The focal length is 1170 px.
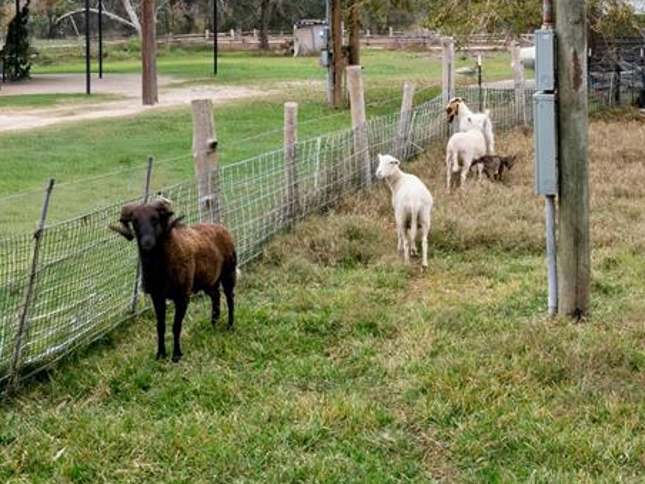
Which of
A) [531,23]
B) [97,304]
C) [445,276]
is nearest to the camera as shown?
[97,304]

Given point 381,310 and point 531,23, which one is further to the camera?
point 531,23

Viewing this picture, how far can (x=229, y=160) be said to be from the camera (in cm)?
1539

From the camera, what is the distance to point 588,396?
19.5 ft

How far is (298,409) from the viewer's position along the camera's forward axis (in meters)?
5.75

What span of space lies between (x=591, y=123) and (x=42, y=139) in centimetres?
1009

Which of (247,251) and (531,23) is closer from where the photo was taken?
(247,251)

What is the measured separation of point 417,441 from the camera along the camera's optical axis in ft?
17.7

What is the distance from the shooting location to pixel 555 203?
313 inches

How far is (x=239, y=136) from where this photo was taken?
64.2 ft

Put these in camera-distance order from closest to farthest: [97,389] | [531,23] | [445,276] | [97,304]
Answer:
[97,389] < [97,304] < [445,276] < [531,23]

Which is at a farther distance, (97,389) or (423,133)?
(423,133)

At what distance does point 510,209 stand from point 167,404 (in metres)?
6.22

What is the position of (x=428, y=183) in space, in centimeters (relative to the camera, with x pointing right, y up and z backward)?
(123, 68, -1345)

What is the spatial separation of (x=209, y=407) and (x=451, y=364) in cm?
139

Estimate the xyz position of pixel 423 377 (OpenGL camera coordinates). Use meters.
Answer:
(0.53, -0.72, -6.23)

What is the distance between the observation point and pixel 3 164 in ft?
51.3

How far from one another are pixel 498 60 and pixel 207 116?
42013 mm

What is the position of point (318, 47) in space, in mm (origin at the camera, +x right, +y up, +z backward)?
(-170, 9304, -55665)

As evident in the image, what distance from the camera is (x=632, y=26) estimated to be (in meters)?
22.8

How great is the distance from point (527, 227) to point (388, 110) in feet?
44.4

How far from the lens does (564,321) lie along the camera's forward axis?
748 centimetres

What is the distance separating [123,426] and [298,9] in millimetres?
57070
